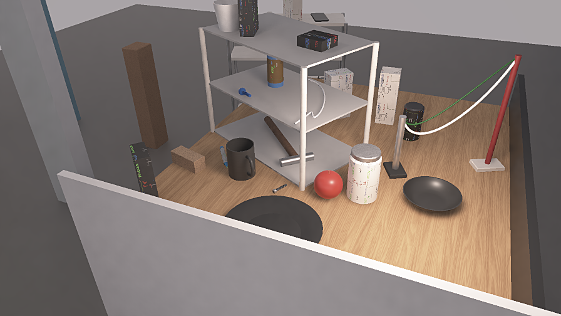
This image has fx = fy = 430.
Which is further into the scene, the spot at pixel (548, 217) or the box at (387, 95)?
Options: the box at (387, 95) | the spot at pixel (548, 217)
=> the spot at pixel (548, 217)
Please tell me the depth of the hammer at (286, 146) as seen from the camera.
Options: 0.30 m | 1.41 m | 0.66 m | 3.05 m
=> 1.41 m
Relative to the spot at pixel (262, 202), how far back does the spot at pixel (221, 152) sit?
Options: 0.05 m | 0.11 m | 0.50 m | 0.23 m
=> 0.23 m
What's the z-distance of the bowl at (432, 194) from the camera?
Options: 1.23 m | 2.33 m
=> 1.23 m
